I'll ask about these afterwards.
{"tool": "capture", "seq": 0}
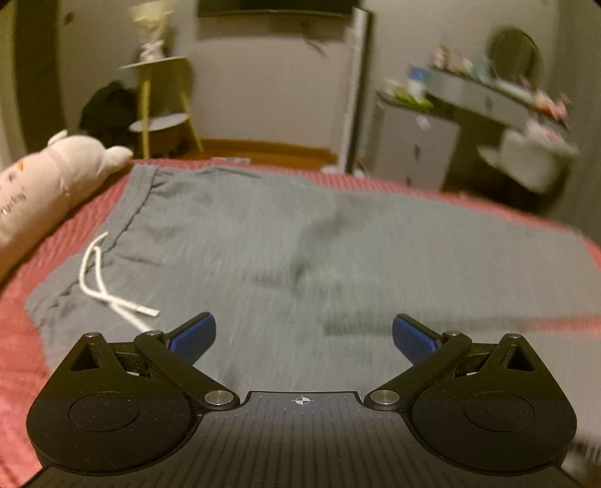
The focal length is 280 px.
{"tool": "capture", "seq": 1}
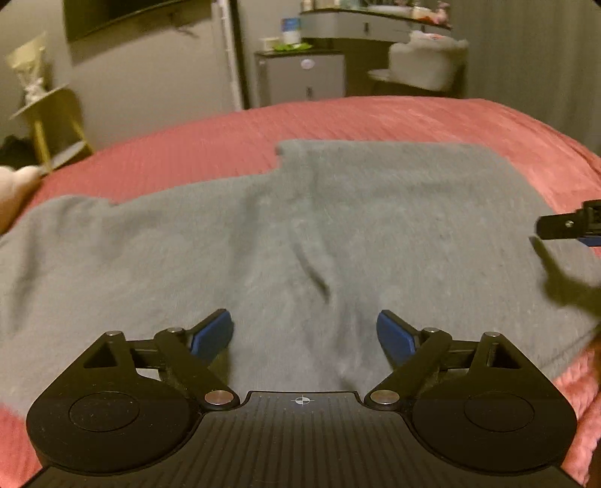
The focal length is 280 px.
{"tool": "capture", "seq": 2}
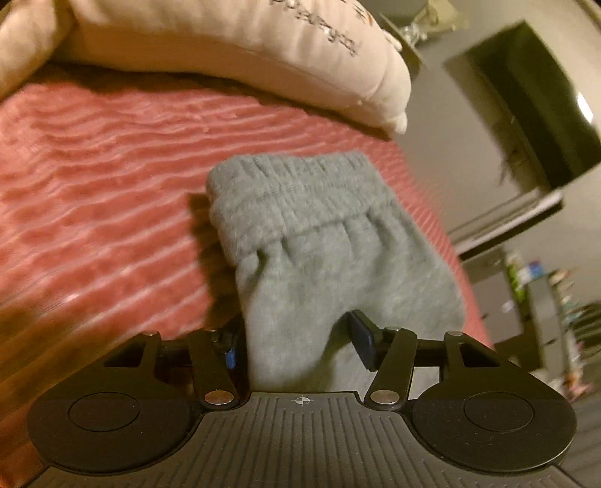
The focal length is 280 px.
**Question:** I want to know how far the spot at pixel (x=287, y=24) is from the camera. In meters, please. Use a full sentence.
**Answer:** In camera coordinates, the spot at pixel (x=287, y=24) has a depth of 0.132 meters.

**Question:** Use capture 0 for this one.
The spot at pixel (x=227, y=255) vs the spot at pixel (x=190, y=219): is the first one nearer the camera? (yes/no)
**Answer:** Yes

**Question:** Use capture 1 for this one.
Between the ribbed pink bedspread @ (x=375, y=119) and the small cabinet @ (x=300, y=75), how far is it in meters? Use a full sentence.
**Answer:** The actual distance between the small cabinet @ (x=300, y=75) and the ribbed pink bedspread @ (x=375, y=119) is close to 1.004 meters.

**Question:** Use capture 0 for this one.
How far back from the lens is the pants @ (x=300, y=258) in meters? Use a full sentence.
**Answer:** The picture puts the pants @ (x=300, y=258) at a depth of 0.271 meters.

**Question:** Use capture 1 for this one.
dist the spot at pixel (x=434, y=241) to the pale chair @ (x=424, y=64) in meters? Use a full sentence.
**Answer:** The direct distance between the spot at pixel (x=434, y=241) and the pale chair @ (x=424, y=64) works out to 1.306 meters.

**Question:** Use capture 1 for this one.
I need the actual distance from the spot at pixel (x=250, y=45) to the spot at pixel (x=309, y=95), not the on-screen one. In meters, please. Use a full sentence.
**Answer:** Between the spot at pixel (x=250, y=45) and the spot at pixel (x=309, y=95), the distance is 0.505 meters.

